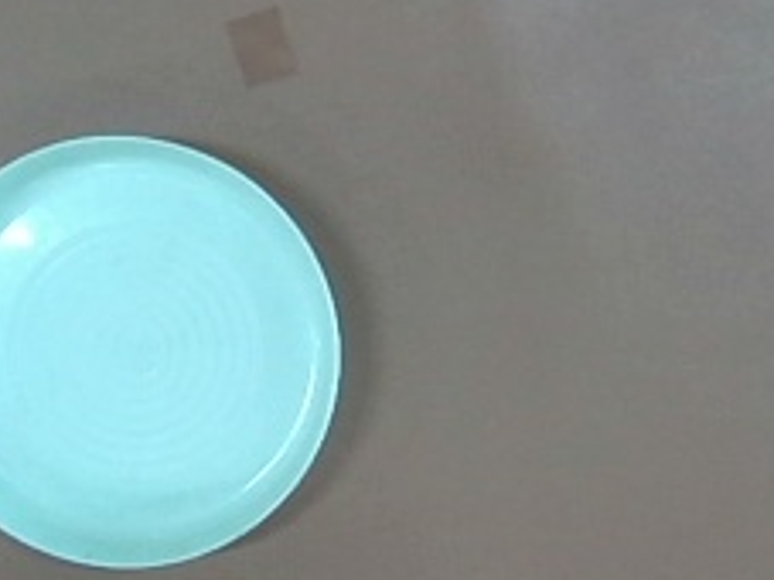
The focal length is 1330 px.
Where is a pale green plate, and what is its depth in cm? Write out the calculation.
Pixel: (121, 319)
Opposite edges: (122, 138), (122, 564)
Size in the image = 564 - 138 = 426 px
Actual size ≈ 18.4 cm
Depth = focal length * actual size / size in the image = 1330 * 18.4 / 426 = 57.4 cm
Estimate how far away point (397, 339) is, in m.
0.578
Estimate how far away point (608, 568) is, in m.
0.587
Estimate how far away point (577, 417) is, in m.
0.581
